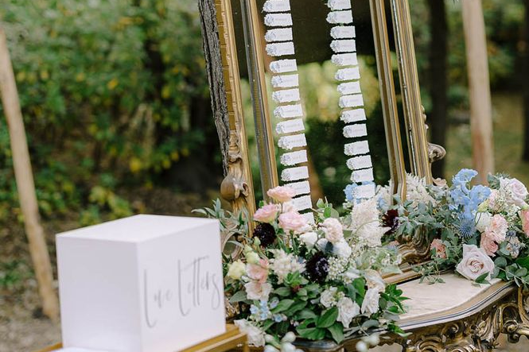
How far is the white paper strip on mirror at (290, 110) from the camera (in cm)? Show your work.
Endpoints: (273, 112), (302, 110)
Physical size ≈ 8.5 cm
Size in the image = sqrt((302 - 273)^2 + (112 - 110)^2) = 29 px
Focal length ≈ 830 px
Depth = focal length * physical size / size in the image = 830 * 8.5 / 29 = 243.3 cm
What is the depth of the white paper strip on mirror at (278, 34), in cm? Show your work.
Endpoints: (265, 36), (292, 34)
Physical size ≈ 8.0 cm
Size in the image = sqrt((292 - 265)^2 + (36 - 34)^2) = 27 px
Depth = focal length * physical size / size in the image = 830 * 8.0 / 27 = 245.9 cm
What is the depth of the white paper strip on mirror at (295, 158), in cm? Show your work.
Endpoints: (280, 161), (307, 156)
Physical size ≈ 8.2 cm
Size in the image = sqrt((307 - 280)^2 + (161 - 156)^2) = 27 px
Depth = focal length * physical size / size in the image = 830 * 8.2 / 27 = 252.1 cm
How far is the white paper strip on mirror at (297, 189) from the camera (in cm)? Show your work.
Endpoints: (284, 185), (309, 180)
Physical size ≈ 7.3 cm
Size in the image = sqrt((309 - 284)^2 + (185 - 180)^2) = 25 px
Depth = focal length * physical size / size in the image = 830 * 7.3 / 25 = 242.4 cm
